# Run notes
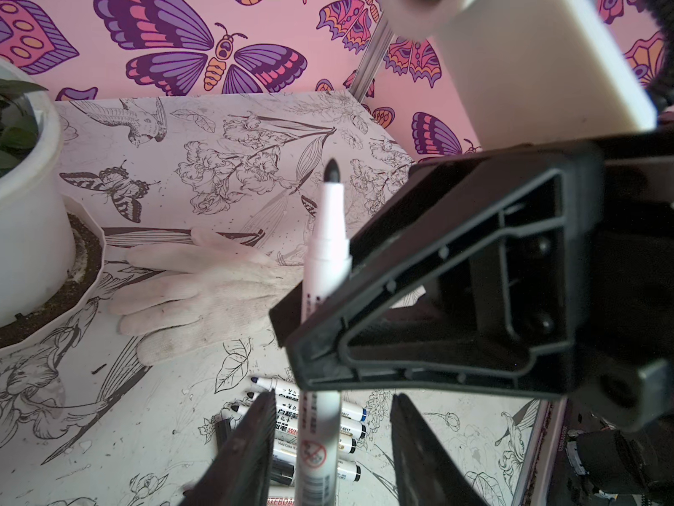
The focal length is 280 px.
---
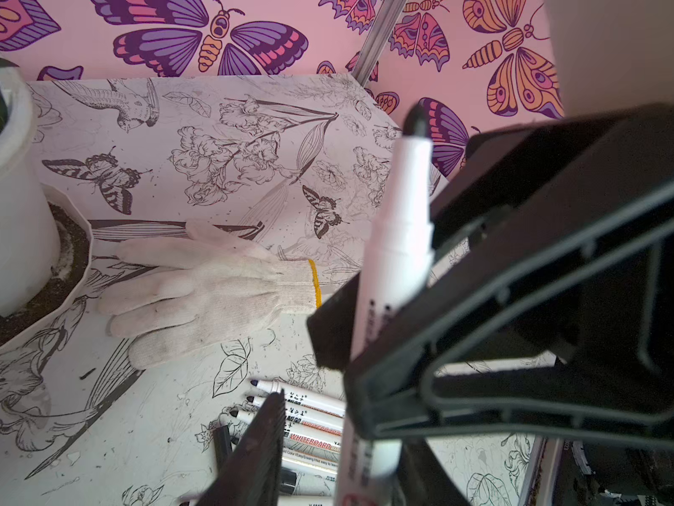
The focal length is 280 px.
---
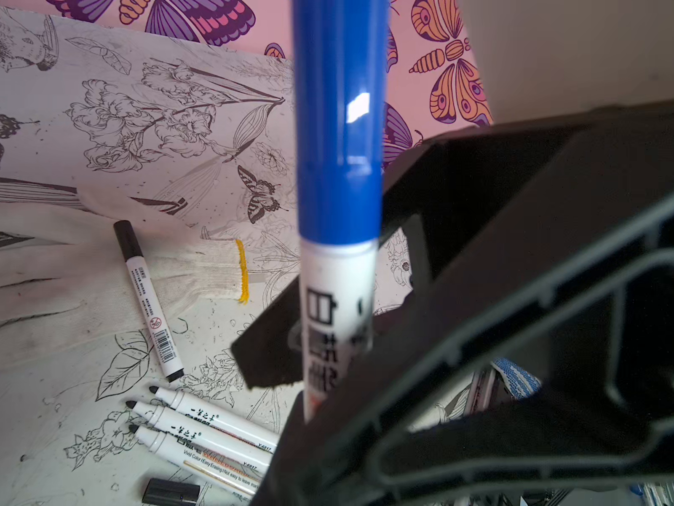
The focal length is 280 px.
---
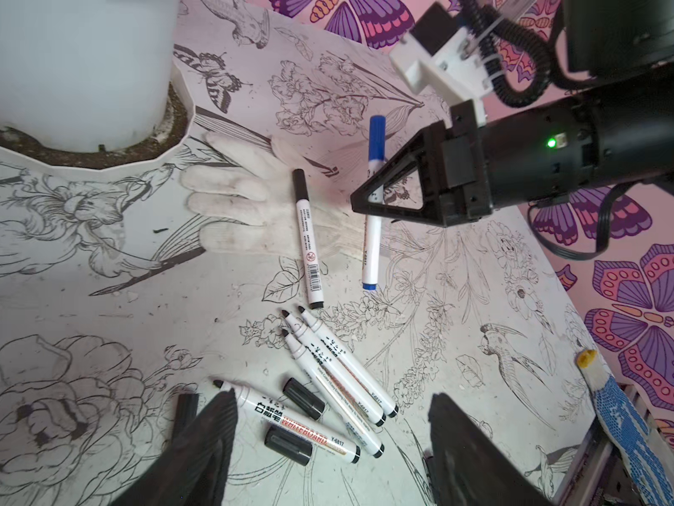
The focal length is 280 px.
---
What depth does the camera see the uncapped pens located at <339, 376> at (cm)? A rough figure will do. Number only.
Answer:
25
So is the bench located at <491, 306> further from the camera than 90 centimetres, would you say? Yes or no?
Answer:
no
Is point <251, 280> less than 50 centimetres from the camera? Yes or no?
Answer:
yes
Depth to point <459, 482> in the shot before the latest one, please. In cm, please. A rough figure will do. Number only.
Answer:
5
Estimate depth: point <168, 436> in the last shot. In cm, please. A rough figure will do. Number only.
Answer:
18
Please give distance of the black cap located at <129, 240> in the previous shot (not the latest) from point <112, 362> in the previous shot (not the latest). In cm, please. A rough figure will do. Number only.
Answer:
9
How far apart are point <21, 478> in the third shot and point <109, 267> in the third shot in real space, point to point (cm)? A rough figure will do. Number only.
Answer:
14
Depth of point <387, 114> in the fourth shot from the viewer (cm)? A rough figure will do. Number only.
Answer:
49
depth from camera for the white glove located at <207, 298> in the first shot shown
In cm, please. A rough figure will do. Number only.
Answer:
30
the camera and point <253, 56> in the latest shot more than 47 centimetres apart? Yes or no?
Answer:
no
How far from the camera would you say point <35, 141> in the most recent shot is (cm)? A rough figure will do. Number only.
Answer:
20
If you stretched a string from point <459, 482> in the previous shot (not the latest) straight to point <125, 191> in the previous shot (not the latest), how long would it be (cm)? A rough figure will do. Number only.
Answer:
35
